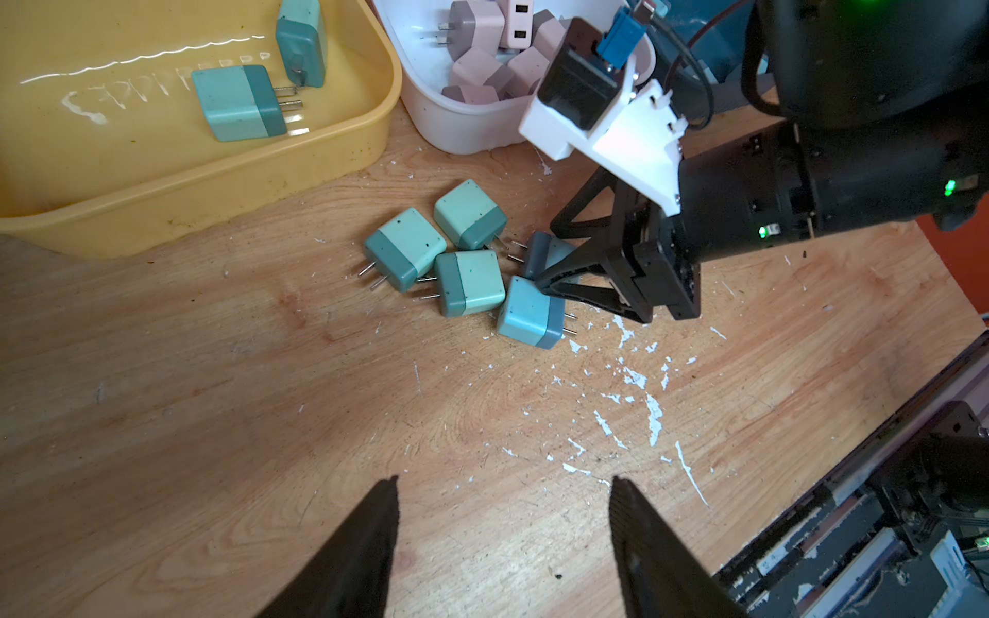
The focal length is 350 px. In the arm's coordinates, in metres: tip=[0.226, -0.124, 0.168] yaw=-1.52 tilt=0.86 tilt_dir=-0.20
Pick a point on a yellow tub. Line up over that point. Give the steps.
Yellow tub: pixel (118, 172)
Where the gripper would land: (436, 459)
Gap right in the image ≈ -0.220 m
Gap up in the image ≈ 0.166 m
Image right, in the arm's axes = (cos(yaw), sin(yaw)) = (cos(-1.52), sin(-1.52)) = (0.051, -0.999)
Image up, in the arm's axes = (-sin(yaw), cos(yaw)) = (0.999, 0.051)
Move = gap right · image right + gap up · image up = -0.220 · (0.051, -0.999) + 0.166 · (0.999, 0.051) = (0.155, 0.228) m
New position = tip + move = (0.226, -0.124) + (0.155, 0.228) = (0.381, 0.104) m
Length of the move = √(0.155² + 0.228²) = 0.276 m
Lined up before moving (within 0.02 m)? 0.276 ≥ 0.02, so no
